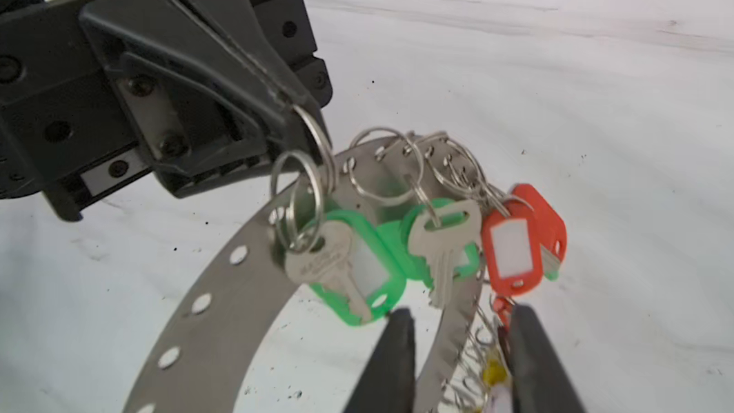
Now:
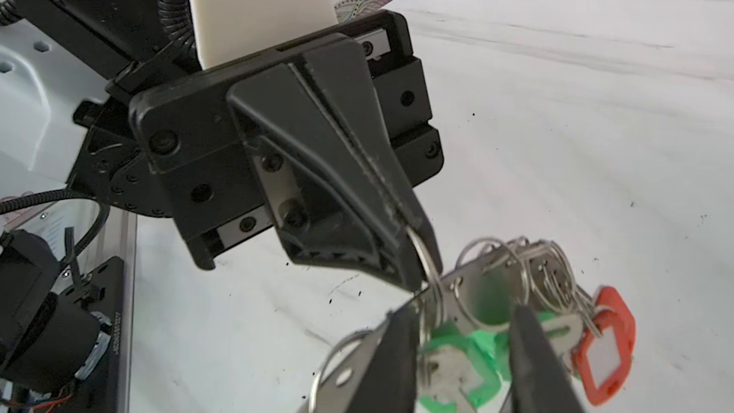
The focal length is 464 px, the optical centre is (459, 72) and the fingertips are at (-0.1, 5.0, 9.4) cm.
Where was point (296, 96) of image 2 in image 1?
[164, 9]
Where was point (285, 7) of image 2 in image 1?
out of view
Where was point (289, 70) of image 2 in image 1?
out of view
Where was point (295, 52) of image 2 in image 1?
out of view
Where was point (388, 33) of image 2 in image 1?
out of view
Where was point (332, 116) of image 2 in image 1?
[205, 23]
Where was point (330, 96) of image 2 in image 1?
[201, 8]
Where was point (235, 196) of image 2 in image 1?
[100, 135]
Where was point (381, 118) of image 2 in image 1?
[259, 30]
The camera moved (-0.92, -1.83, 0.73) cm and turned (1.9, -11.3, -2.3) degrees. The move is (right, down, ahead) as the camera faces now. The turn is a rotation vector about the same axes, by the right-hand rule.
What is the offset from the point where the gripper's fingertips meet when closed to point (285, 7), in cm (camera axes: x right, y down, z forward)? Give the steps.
In image 1: out of view, so can't triangulate
Depth by eye ~ 16.7 cm
Right of the camera ~ -6.2 cm
Down from the camera ~ -2.2 cm
From the fingertips = (right, down, depth) - fingertips = (-6.2, -2.2, 16.7) - (-0.1, 5.0, 9.4) = (-6.1, -7.2, 7.3) cm
Between the fingers? no
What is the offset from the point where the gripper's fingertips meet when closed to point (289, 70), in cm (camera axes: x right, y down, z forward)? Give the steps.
In image 1: out of view, so can't triangulate
Depth by eye ~ 14.8 cm
Right of the camera = (x - centre x) * depth / focal length = (289 - 459) * 14.8 / 464 = -5.4 cm
Down from the camera = (y - centre y) * depth / focal length = (70 - 72) * 14.8 / 464 = -0.1 cm
From the fingertips = (right, down, depth) - fingertips = (-5.4, -0.1, 14.8) - (-0.1, 5.0, 9.4) = (-5.3, -5.1, 5.4) cm
Between the fingers? no
